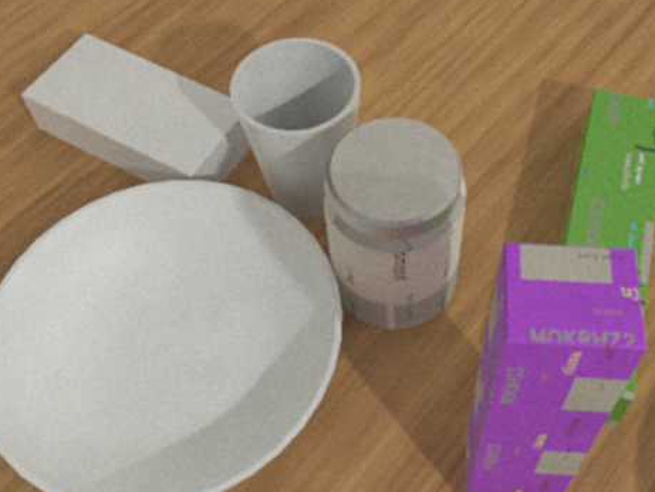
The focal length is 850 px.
Camera distance of the box at <138, 115>? In mm, please. A rough figure will do.
522
how far away is the bowl at <158, 346> from the camera in this shot
In mm, please. A rough figure will do.
474
In three-dimensional space, how far apart are the bowl at <158, 346> and the box at <138, 115>? In mm, please. A rough figure will do.
143
The spot at <632, 78> and the cup at <296, 101>: distance? In mm, please. A rough figure will do.
233
Where along the depth axis is the cup at <296, 101>, counting from the camera? In mm, please. A rough figure will do.
500
how far apart the spot at <411, 125> and the spot at <644, 154>
In mm, please. A rough figure will do.
157
Which is the far one, the spot at <380, 189> or the spot at <644, 154>?
spot at <644, 154>
From the viewpoint of this shot, is the spot at <632, 78> under 230 mm away? Return a boolean.
false
